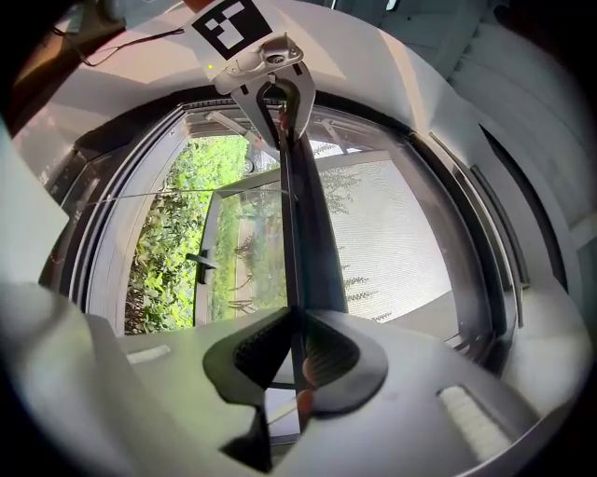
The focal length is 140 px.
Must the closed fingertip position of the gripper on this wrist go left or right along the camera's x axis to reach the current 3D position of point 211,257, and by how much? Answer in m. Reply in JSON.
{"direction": "left", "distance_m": 0.297}

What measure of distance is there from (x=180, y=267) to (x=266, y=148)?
1.809 feet

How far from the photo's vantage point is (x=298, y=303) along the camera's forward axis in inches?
4.29

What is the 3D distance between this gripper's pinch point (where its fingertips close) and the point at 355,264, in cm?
29.7

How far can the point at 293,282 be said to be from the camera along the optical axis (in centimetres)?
11.4

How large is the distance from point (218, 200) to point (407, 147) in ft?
2.538

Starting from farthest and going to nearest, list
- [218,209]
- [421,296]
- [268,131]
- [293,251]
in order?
[218,209], [421,296], [268,131], [293,251]

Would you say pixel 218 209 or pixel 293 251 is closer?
pixel 293 251

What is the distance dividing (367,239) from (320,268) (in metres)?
0.313

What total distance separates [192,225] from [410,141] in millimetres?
944

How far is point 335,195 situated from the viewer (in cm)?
44.6

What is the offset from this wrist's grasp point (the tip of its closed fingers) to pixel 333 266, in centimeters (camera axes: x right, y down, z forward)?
(3.6, -3.0, 0.6)

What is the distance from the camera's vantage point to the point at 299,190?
140mm

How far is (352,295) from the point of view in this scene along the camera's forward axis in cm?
32.7

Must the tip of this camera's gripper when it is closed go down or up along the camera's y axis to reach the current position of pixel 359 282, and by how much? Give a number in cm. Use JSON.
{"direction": "down", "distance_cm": 6.0}

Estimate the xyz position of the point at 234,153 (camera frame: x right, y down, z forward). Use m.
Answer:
(-0.526, -0.714, 1.020)

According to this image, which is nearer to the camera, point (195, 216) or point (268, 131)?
point (268, 131)

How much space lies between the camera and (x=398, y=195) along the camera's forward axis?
0.399 meters

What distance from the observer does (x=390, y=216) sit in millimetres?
382

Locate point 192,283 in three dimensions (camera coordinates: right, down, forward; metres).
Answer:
(-0.437, 0.188, 0.496)

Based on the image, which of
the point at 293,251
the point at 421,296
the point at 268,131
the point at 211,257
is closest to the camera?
the point at 293,251

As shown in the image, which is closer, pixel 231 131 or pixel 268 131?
pixel 268 131

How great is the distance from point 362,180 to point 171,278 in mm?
779

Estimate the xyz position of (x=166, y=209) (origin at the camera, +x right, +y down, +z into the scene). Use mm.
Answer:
(-505, -114, 424)

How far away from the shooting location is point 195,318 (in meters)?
0.342

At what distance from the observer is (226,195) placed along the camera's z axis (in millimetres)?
564

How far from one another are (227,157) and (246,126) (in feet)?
2.257
